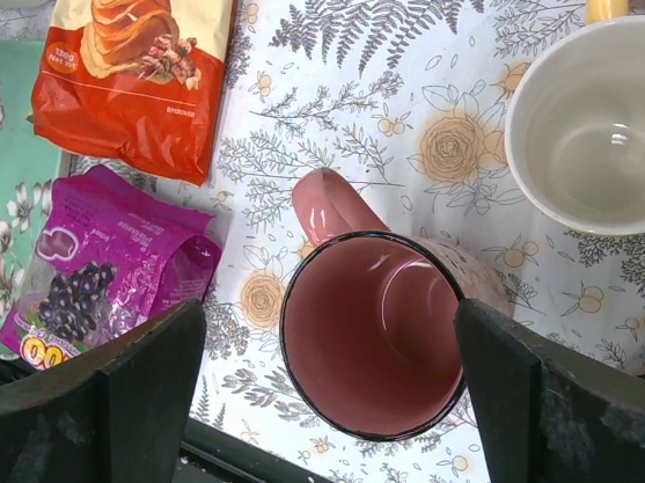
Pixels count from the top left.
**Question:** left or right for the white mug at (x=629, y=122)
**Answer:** Right

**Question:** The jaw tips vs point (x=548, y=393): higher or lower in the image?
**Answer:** Higher

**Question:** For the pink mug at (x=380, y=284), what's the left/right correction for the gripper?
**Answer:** 3.0 cm right

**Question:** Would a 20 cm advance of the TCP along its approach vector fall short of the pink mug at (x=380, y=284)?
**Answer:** No

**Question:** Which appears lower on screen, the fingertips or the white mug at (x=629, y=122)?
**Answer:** The fingertips

